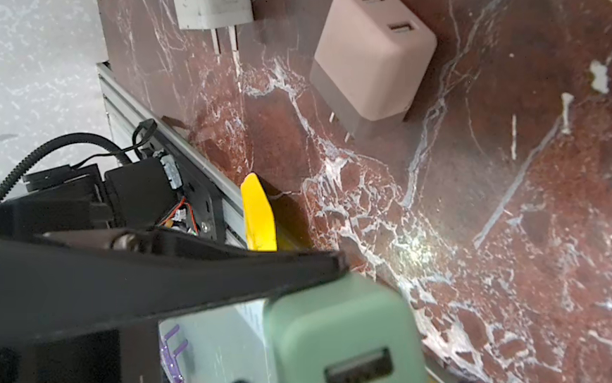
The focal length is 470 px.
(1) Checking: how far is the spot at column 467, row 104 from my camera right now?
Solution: 17.1 centimetres or so.
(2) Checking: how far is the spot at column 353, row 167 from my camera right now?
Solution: 24.7 centimetres or so.
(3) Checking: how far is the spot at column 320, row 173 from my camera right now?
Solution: 27.8 centimetres or so.
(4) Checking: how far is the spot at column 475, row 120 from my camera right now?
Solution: 17.1 centimetres or so.
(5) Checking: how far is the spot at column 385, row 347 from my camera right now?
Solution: 8.9 centimetres or so.
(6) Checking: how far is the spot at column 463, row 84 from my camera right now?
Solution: 17.0 centimetres or so.
